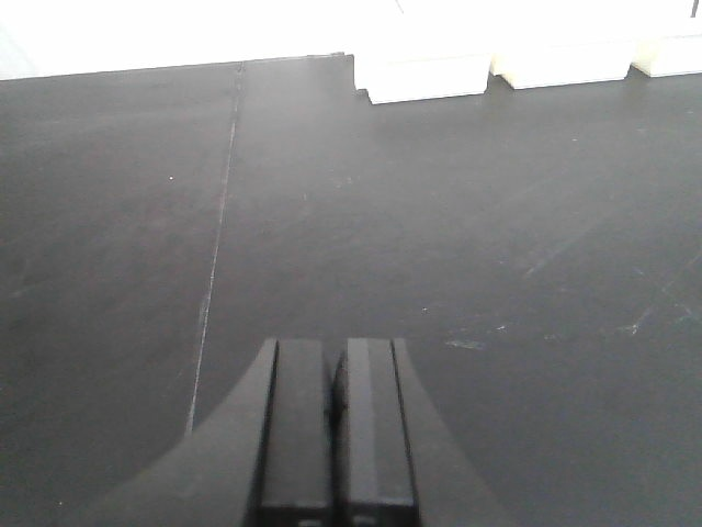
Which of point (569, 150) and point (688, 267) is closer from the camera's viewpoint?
point (688, 267)

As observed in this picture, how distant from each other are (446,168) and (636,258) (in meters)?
0.167

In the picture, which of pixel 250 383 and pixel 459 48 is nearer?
pixel 250 383

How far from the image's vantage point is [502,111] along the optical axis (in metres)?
0.552

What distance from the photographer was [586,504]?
8.79 inches

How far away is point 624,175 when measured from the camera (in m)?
0.440

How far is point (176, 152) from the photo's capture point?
528 millimetres

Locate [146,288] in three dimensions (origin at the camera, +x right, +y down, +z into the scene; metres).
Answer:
(-0.126, 0.032, 0.357)

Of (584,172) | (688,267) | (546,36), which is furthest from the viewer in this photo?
(546,36)

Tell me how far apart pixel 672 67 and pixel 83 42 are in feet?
2.382

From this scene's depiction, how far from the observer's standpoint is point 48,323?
1.091 ft

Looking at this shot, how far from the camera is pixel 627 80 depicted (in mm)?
604

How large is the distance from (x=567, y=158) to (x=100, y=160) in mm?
426

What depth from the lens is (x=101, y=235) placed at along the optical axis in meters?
0.412

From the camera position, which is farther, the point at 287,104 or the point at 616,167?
the point at 287,104

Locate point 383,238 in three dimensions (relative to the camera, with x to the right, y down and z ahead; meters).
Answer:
(0.032, 0.000, 0.388)

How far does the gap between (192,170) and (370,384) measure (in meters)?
0.432

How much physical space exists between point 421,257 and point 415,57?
26.6 centimetres

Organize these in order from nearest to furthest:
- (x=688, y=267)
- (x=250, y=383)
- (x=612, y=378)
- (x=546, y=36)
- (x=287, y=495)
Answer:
(x=287, y=495)
(x=250, y=383)
(x=612, y=378)
(x=688, y=267)
(x=546, y=36)

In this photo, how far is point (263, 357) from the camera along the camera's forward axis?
106mm

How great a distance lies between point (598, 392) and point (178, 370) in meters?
0.217

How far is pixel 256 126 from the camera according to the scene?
0.568m

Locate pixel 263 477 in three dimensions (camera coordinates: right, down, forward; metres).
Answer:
(-0.011, 0.034, 0.077)
